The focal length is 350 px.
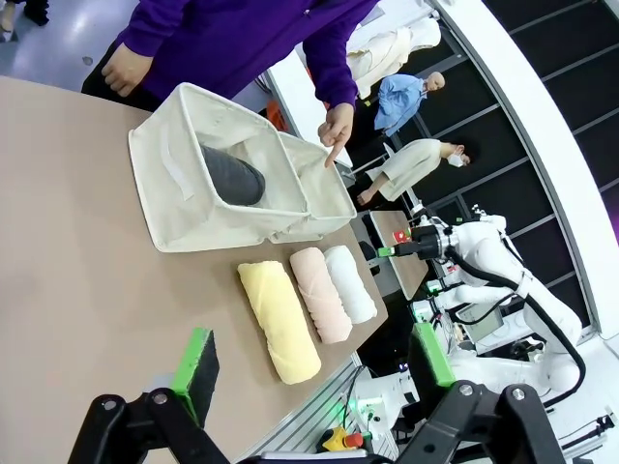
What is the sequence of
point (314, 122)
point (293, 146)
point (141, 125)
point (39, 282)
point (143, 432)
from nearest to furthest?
point (143, 432), point (39, 282), point (141, 125), point (293, 146), point (314, 122)

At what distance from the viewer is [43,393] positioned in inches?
9.95

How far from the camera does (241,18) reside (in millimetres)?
543

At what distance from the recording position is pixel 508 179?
3.491 m

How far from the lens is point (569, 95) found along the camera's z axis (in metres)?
2.856

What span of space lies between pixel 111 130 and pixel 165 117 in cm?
10.0

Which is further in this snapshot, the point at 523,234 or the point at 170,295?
the point at 523,234

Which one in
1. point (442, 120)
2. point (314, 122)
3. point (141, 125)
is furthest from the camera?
point (442, 120)

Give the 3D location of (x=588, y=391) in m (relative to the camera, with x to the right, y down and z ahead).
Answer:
(2.752, 1.516, 2.402)

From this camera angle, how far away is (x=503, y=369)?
828 millimetres

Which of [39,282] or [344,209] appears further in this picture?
[344,209]

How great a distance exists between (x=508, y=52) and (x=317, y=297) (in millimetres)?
4022

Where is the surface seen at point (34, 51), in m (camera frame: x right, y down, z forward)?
(-1.361, -0.925, 1.168)

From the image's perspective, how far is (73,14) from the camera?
4.748 ft

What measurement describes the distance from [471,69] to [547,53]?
0.998m

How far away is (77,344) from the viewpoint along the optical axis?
0.315 metres

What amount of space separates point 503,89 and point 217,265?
3.951m

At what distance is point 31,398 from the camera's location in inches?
9.40

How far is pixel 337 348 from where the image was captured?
796 millimetres

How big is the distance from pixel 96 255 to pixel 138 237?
0.264ft

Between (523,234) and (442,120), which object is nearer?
(523,234)

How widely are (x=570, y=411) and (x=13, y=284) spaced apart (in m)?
3.831

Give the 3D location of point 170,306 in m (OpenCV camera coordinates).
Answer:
(-0.191, 0.096, 0.456)
